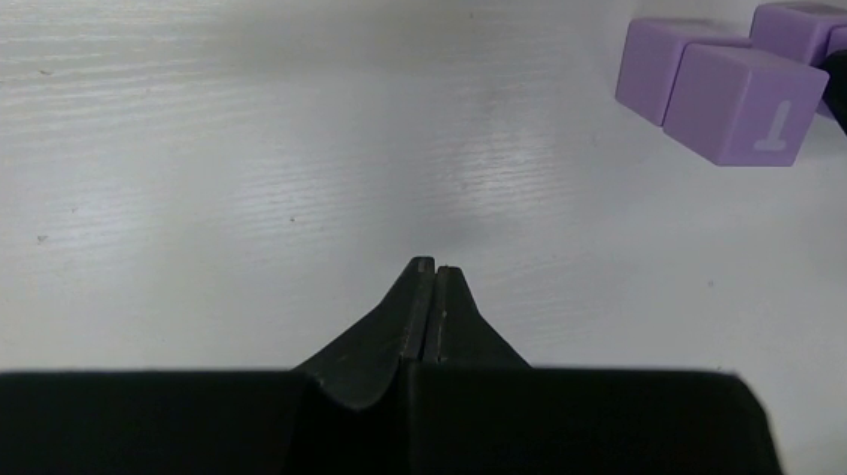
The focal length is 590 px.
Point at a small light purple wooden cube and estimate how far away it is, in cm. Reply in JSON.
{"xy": [740, 104], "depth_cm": 16.4}
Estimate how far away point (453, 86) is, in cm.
20.2
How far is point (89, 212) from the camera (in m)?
0.189
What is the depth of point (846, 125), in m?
0.187
